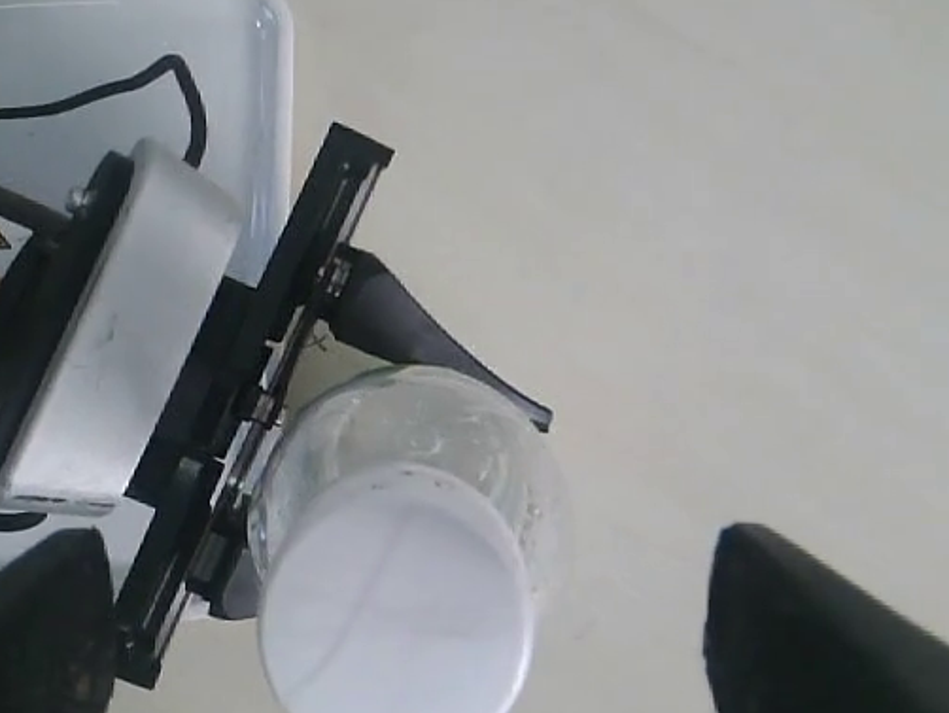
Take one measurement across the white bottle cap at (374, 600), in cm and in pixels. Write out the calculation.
Physical size: about 3.8 cm
Edge pixels: (286, 542), (516, 695)
Apparent size = sqrt((516 - 286)^2 + (695 - 542)^2) = 276 px
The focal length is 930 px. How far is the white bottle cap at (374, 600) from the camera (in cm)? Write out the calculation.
Distance from the camera = focal length * physical size / apparent size = 930 * 3.8 / 276 = 12.8 cm
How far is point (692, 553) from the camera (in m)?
0.34
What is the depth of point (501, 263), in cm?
36.3
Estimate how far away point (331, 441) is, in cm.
18.7
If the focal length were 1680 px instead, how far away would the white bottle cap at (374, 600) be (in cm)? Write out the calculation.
Distance from the camera = focal length * physical size / apparent size = 1680 * 3.8 / 276 = 23.1 cm
